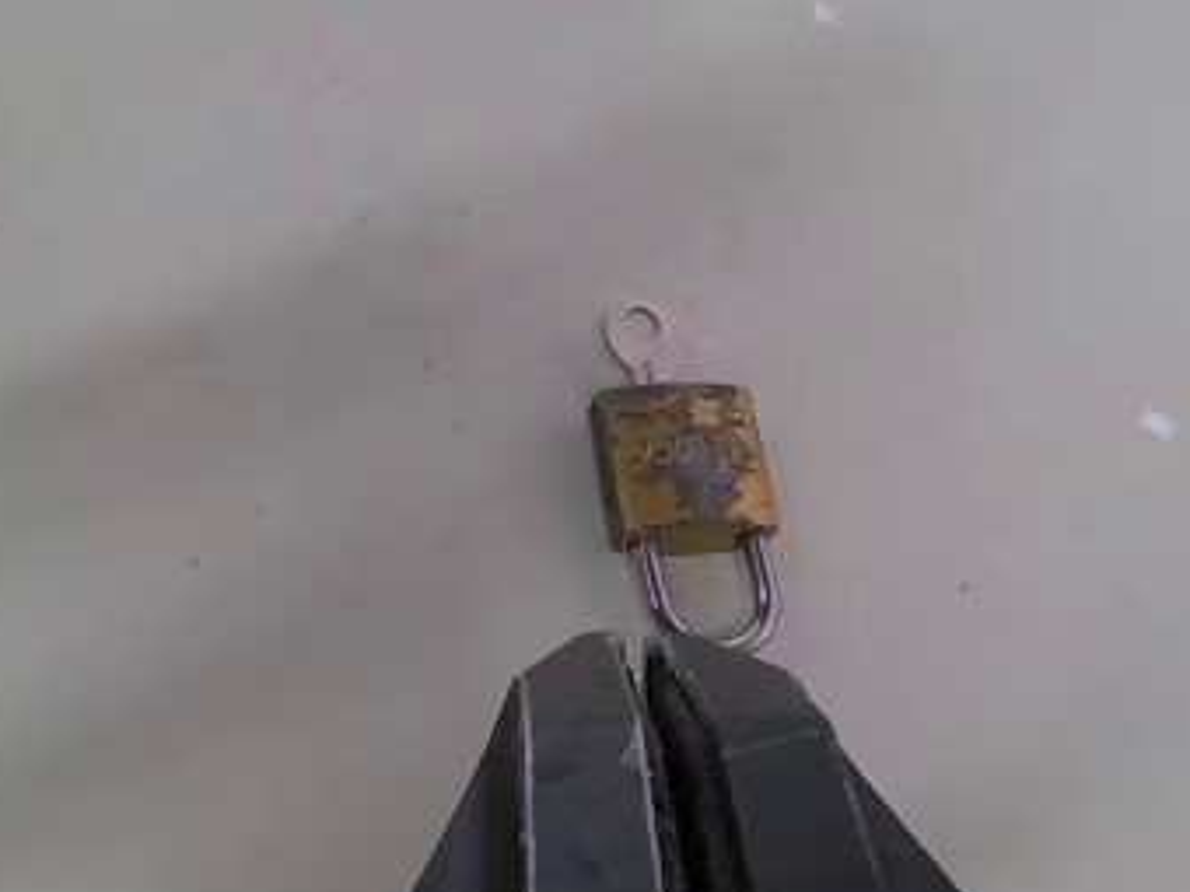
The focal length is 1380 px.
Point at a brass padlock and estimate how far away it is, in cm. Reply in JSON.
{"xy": [687, 487], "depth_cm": 17.2}
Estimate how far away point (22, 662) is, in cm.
15.4
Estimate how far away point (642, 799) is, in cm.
7.2
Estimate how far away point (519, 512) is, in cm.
17.3
